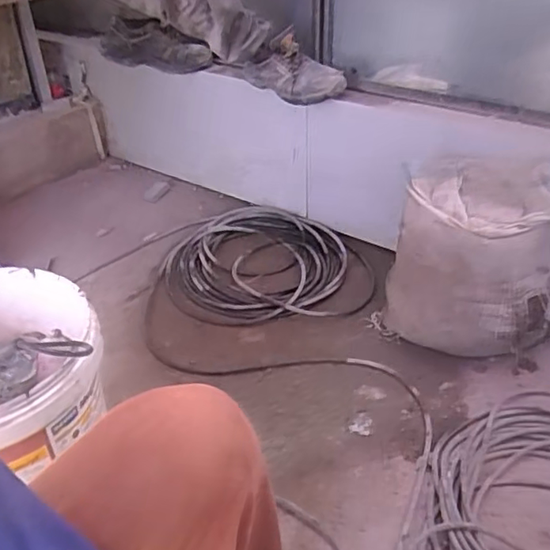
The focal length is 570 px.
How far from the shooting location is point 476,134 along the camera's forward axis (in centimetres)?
116.6

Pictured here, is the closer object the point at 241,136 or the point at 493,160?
the point at 493,160

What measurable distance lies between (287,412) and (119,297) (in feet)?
1.686

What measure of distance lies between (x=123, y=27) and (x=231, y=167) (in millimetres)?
453

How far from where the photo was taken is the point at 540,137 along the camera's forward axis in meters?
1.110

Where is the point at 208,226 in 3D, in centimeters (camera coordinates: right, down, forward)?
(-17.2, -12.5, 146.4)

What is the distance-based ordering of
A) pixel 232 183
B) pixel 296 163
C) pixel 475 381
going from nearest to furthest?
pixel 475 381 → pixel 296 163 → pixel 232 183

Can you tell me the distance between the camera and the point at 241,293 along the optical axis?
1.252 metres

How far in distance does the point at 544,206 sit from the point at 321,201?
0.622m

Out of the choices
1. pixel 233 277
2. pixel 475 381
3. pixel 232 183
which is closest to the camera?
pixel 475 381

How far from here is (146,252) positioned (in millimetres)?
1458

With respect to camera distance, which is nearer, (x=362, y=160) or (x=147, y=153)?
(x=362, y=160)

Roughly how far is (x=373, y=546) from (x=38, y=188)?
137.2cm

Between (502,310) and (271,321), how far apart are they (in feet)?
1.491

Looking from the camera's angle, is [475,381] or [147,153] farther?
[147,153]

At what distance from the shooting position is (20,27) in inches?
62.50

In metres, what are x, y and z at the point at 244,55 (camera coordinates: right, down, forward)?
(-0.071, -0.499, 1.296)

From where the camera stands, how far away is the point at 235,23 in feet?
3.938

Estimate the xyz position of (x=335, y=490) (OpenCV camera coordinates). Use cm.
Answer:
(9.4, 33.4, 88.0)

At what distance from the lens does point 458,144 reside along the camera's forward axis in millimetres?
1185

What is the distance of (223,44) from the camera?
1242 mm

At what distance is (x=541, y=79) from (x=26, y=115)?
1386 millimetres

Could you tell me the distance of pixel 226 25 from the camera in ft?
3.951
